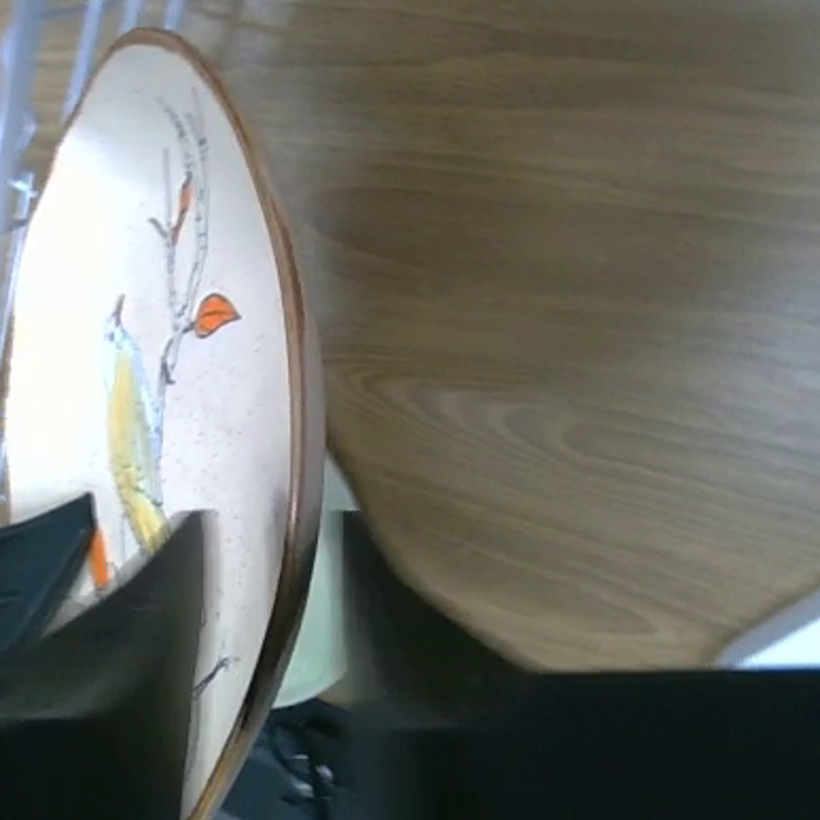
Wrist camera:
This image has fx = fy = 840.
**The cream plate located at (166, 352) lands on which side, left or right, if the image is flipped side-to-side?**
Right

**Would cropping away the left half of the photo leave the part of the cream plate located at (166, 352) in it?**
No

